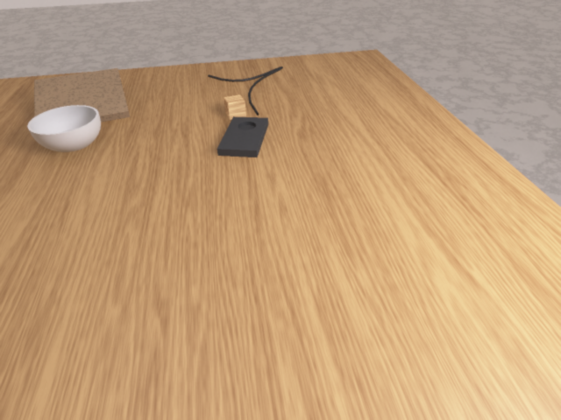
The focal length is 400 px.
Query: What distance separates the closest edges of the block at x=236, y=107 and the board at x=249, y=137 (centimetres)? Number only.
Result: 1.4
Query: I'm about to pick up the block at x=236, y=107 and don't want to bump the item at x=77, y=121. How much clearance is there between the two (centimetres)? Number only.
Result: 19.2
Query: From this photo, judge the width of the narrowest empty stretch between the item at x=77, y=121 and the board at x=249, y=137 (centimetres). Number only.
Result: 18.3
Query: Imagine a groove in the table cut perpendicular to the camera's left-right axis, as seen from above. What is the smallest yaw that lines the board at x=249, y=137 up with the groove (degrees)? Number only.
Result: 9
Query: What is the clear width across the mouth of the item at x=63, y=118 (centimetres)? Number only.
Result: 8.9
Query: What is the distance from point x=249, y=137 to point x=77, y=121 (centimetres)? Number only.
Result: 28.0
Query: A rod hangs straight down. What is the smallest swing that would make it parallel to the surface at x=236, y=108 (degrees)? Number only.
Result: 0
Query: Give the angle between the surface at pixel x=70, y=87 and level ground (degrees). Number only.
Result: 11
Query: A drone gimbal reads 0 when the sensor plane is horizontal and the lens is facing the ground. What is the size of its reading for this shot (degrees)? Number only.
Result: 51
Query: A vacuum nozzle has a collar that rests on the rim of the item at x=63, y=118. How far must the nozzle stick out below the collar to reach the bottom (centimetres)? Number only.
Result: 3.2
